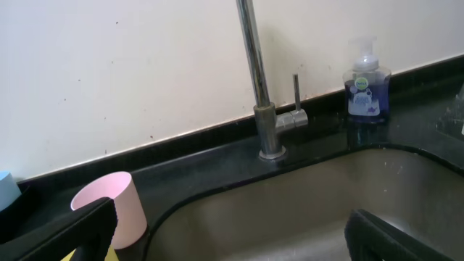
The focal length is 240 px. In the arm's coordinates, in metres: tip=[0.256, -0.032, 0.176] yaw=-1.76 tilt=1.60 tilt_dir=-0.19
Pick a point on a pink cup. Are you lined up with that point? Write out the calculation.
Pink cup: pixel (129, 211)
Going straight down, the gripper lands: below the picture
Offset right in the picture: about -0.181 m
Offset up in the picture: about 0.163 m
Picture right, in the arm's axes = (cos(yaw), sin(yaw)) = (cos(-1.76), sin(-1.76)) = (-0.188, -0.982)
Picture up, in the arm's axes = (-sin(yaw), cos(yaw)) = (0.982, -0.188)
Move = offset right * picture right + offset up * picture up = -0.181 * (-0.188, -0.982) + 0.163 * (0.982, -0.188) = (0.194, 0.147) m
New position = tip + move = (0.256, -0.032) + (0.194, 0.147) = (0.450, 0.115) m
Length of the move = sqrt(0.194^2 + 0.147^2) = 0.243 m
Lined up (within 0.02 m)? 0.243 >= 0.02, so no
